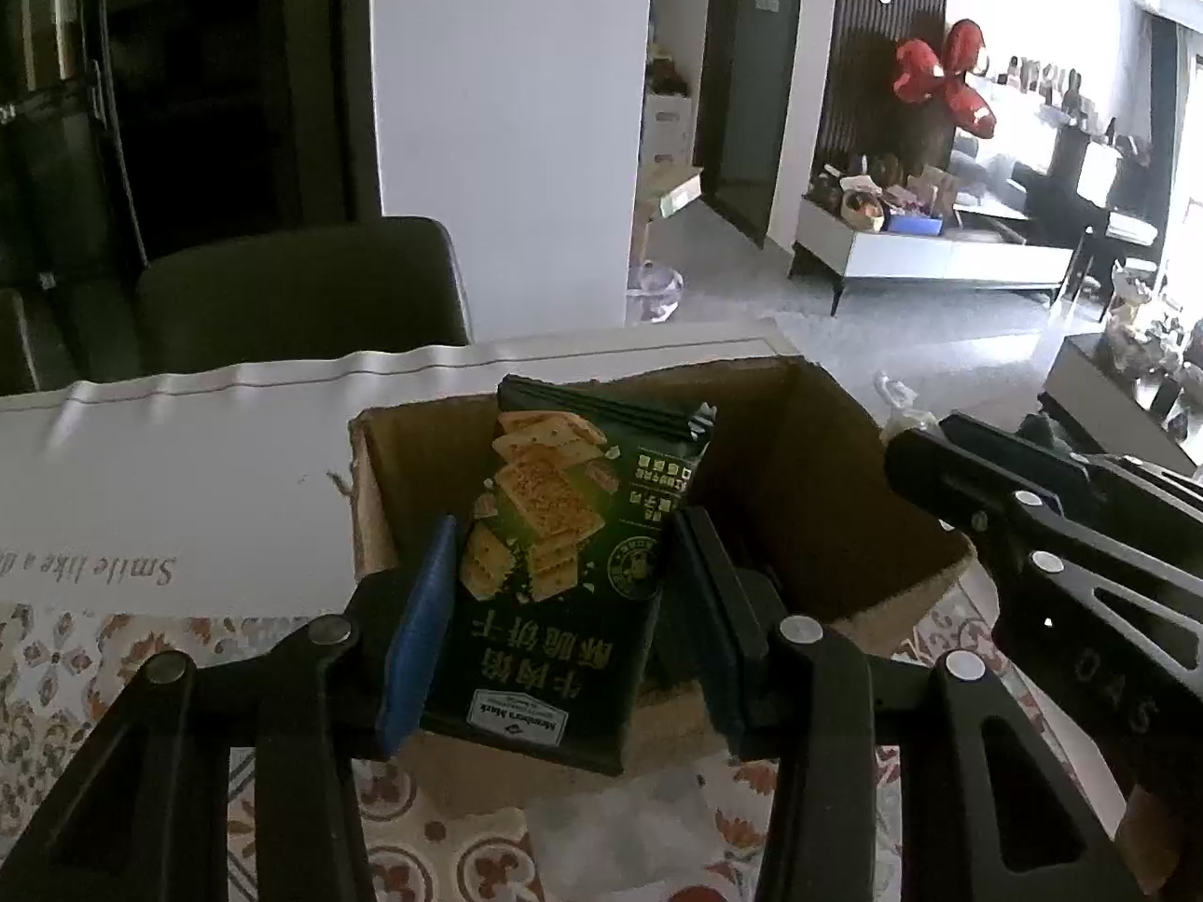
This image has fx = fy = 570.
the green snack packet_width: 4.1cm.
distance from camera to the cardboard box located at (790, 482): 31.6cm.
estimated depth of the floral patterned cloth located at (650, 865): 20.2cm.
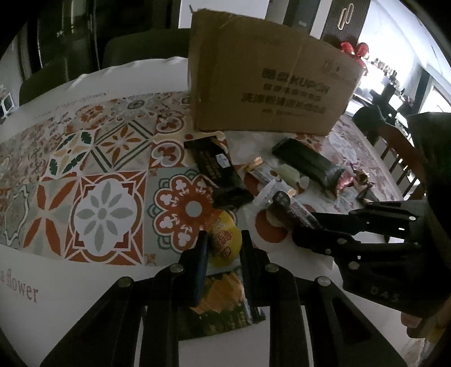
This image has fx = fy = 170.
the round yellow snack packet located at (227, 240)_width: 1.9cm.
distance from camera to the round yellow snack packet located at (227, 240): 11.1cm.
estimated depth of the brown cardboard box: 15.0cm.
